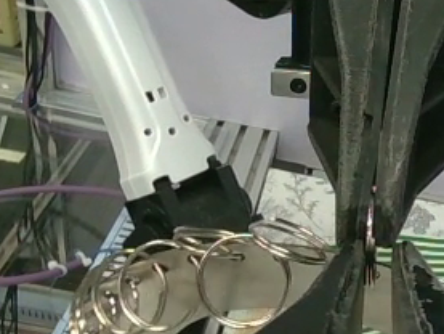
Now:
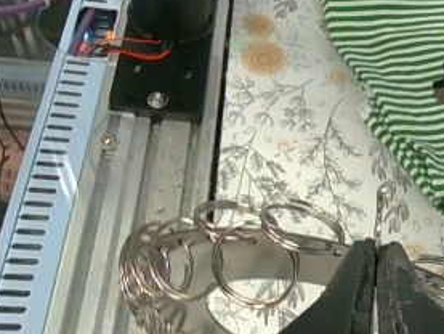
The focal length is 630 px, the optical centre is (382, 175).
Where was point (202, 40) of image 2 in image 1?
[199, 322]
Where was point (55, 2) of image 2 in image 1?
[72, 270]
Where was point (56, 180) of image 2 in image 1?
out of view
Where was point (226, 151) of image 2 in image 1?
out of view
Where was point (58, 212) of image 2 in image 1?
out of view
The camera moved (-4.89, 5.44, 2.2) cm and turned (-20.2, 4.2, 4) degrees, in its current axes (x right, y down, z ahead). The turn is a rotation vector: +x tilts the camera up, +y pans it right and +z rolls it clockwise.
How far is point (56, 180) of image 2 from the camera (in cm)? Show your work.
Same point in image 1: out of view, so can't triangulate
Estimated depth ≈ 43.7 cm
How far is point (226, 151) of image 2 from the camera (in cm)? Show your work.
Same point in image 1: out of view, so can't triangulate
Estimated depth ≈ 48.5 cm
